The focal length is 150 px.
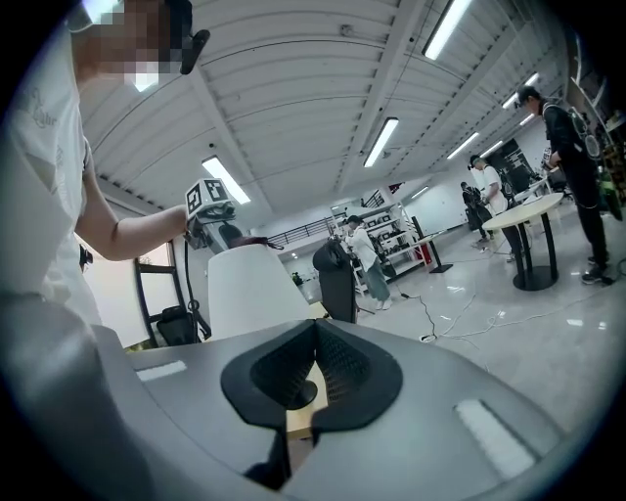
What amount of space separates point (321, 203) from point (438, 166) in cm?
477.7

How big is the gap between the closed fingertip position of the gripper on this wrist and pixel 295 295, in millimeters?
178

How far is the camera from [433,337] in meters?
1.067

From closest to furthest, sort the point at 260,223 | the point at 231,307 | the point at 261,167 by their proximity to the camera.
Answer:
the point at 231,307
the point at 261,167
the point at 260,223

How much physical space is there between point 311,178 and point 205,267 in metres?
3.075

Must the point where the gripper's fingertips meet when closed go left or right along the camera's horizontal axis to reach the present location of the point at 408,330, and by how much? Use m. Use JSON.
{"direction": "right", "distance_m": 1.071}

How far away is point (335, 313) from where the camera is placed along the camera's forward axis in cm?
78.4

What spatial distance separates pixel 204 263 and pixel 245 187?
1.766 metres

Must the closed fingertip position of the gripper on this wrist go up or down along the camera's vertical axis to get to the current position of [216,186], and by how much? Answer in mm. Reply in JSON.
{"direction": "up", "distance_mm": 193}

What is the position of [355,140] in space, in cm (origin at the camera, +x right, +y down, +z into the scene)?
(75.3, -202.7, 233.1)

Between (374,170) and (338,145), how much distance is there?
72.37 inches

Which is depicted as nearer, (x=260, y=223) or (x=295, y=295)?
(x=295, y=295)

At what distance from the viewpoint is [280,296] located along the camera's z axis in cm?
24.2

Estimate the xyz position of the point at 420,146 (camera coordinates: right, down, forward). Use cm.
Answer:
(270.4, -265.6, 286.2)

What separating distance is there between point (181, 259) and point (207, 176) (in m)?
1.913

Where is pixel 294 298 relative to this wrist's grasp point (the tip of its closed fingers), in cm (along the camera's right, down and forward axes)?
(-3.1, 4.0, 16.1)

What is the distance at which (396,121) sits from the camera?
1.615m

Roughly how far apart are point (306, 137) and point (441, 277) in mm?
3436

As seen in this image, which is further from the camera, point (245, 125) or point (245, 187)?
point (245, 187)

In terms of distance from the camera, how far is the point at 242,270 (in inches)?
9.17

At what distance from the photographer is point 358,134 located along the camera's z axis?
216.7 cm

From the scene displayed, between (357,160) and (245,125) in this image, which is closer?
(245,125)

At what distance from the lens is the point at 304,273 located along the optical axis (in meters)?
4.229

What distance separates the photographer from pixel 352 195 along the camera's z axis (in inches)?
165.04

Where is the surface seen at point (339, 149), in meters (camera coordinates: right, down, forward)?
(0.493, -1.987, 2.582)

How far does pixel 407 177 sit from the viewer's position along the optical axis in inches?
169.34

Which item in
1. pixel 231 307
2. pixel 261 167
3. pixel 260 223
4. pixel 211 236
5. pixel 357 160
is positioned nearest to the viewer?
pixel 231 307
